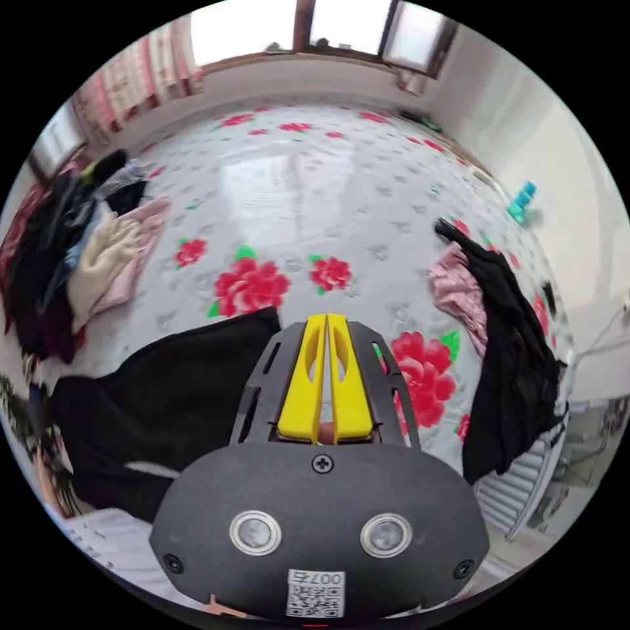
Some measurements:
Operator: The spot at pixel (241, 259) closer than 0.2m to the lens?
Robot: No.
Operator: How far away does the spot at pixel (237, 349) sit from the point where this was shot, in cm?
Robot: 34.5cm.
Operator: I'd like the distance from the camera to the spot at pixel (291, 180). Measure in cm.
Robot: 47.7cm.
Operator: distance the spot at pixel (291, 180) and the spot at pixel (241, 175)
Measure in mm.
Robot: 183mm.
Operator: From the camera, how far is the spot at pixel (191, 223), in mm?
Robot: 417mm.
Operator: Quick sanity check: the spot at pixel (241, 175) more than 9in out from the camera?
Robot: Yes.
